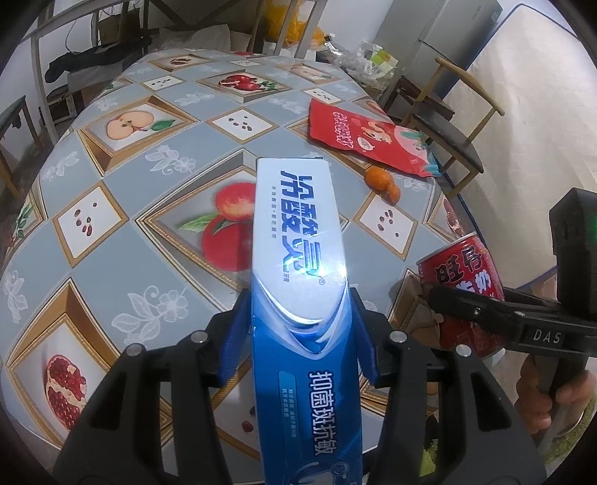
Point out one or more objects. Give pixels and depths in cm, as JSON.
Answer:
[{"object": "blue toothpaste box", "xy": [299, 239], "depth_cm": 11.4}]

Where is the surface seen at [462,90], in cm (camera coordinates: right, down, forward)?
(121.8, -110.7, 112.2)

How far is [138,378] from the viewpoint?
49mm

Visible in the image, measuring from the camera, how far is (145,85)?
25.5 cm

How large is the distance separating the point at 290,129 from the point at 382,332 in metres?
0.262

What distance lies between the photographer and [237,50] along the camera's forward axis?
0.896 m

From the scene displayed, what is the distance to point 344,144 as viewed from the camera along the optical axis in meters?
0.281

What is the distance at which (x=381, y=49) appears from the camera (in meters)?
1.285

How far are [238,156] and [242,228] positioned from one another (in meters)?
0.088

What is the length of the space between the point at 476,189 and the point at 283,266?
1637 millimetres

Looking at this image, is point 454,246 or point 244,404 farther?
point 454,246

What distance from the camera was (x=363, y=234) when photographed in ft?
0.689

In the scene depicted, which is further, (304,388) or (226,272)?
(226,272)

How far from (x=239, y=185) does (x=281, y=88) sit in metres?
0.262

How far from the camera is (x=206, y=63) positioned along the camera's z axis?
14.01 inches

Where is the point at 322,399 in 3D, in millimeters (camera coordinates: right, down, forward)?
(9, 68, 78)

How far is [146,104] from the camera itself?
0.228 m

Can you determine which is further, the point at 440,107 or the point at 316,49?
the point at 316,49
